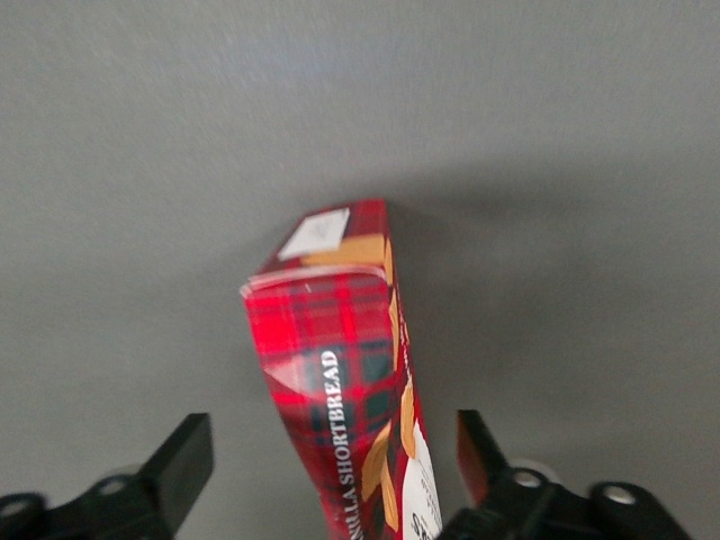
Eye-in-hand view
Give me the range from the camera to the cookie box at pixel (343, 387). I need it in inches. Format: JSON
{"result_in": 4.6}
For this image, is the spot at (205, 34) less than 5.1 inches away from the camera? Format: JSON
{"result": false}
How far from the camera would you say the spot at (695, 29) is? I need it in inches. Format: JSON
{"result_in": 7.3}
Is it the case that the spot at (599, 152) is closer to the camera than the spot at (537, 439)? Format: JSON
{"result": true}
So how far away from us is the spot at (205, 363) in this picture? I need it in inches. Format: JSON
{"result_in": 9.3}
How far into the scene is the spot at (44, 430), counting from the camera? I need it in inches. Format: JSON
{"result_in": 9.9}
